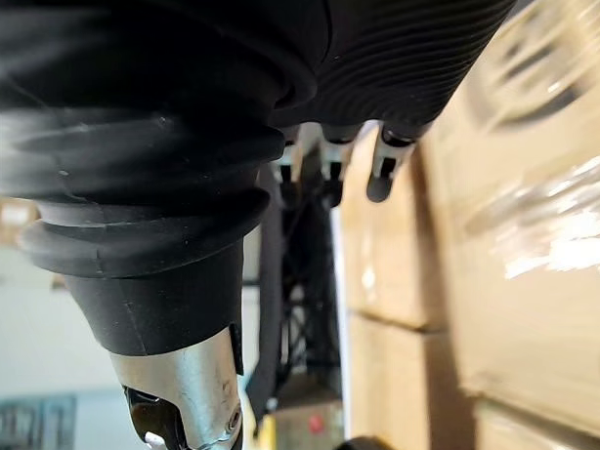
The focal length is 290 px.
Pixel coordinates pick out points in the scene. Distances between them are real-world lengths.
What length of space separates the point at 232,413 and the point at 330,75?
108 mm

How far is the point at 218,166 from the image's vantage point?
57 mm

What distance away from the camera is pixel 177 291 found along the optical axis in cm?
6.8

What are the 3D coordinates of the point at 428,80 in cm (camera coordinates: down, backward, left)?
(-3.9, -8.3, -3.5)

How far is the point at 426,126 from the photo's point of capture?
11.0 centimetres

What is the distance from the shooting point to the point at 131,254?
57mm

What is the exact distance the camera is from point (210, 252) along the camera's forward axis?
63mm

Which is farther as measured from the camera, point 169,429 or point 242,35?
point 169,429

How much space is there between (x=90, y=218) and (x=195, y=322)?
36 millimetres

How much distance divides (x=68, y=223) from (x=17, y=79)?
0.026 meters

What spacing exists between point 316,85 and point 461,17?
0.032 m

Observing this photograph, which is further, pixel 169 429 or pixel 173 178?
pixel 169 429

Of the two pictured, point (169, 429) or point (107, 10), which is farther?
point (169, 429)

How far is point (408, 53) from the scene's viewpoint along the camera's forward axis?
7.1cm

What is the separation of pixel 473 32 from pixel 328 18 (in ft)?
0.116

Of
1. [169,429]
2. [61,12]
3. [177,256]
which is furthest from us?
[169,429]

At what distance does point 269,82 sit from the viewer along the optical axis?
0.059 m

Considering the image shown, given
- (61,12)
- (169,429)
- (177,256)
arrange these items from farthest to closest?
(169,429) → (177,256) → (61,12)

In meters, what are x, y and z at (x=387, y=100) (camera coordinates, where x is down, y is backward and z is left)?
(-0.037, -0.090, -0.026)

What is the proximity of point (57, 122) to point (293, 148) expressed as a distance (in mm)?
99

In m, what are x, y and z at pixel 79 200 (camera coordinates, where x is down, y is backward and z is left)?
(-0.004, -0.053, 0.040)

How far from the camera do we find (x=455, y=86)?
8.5 cm

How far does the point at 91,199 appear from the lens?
2.08 inches
